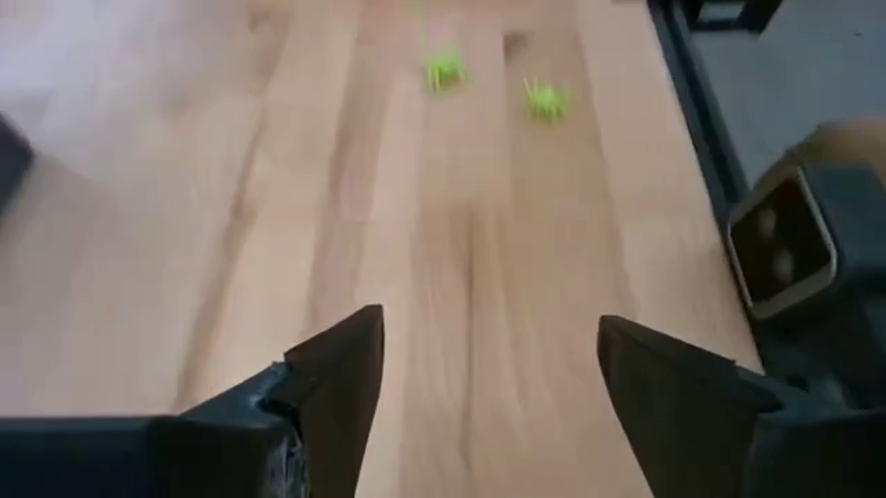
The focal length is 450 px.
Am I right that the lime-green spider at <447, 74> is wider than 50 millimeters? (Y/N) N
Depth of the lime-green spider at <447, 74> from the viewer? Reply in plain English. Relative to the camera, the lime-green spider at <447, 74> sits at a depth of 264 millimeters.
